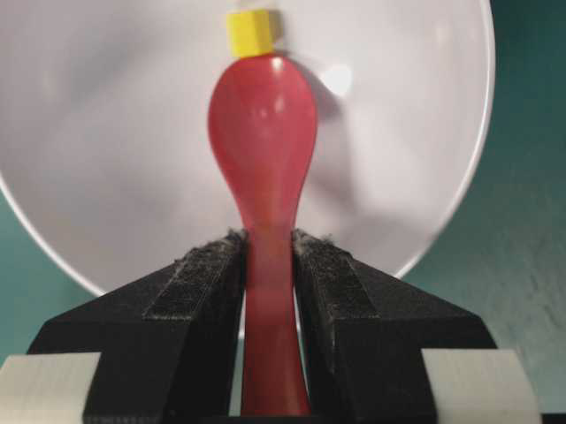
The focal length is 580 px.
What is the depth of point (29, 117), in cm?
19.0
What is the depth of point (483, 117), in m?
0.15
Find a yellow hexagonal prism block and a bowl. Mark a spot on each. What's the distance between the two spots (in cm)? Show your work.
Yellow hexagonal prism block: pixel (253, 32), depth ≈ 19.4 cm
Bowl: pixel (107, 160), depth ≈ 20.8 cm
Gap across the image ≈ 6.8 cm
Depth gap = 20.8 − 19.4 = 1.4 cm
Distance = √(gap across the image² + depth gap²) = √(6.8² + 1.4²) = 6.9 cm
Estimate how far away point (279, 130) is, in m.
0.18
